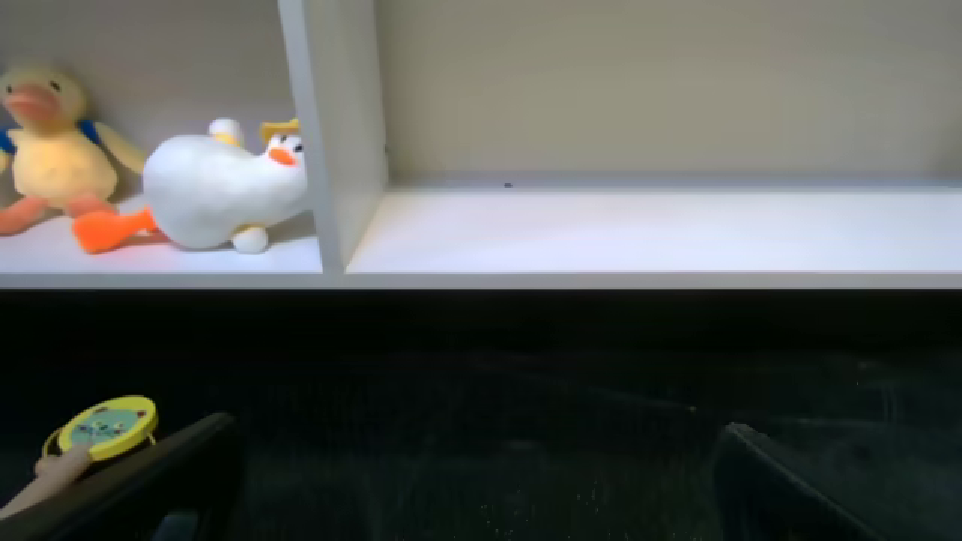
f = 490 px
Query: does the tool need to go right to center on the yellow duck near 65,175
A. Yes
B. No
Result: B
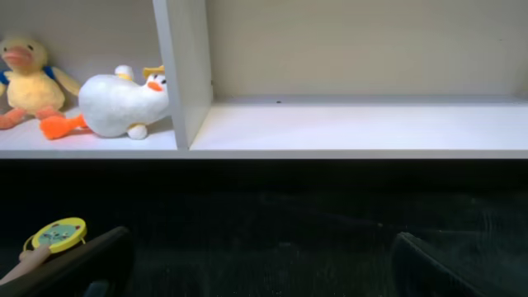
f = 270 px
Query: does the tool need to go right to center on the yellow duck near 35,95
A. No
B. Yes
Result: A
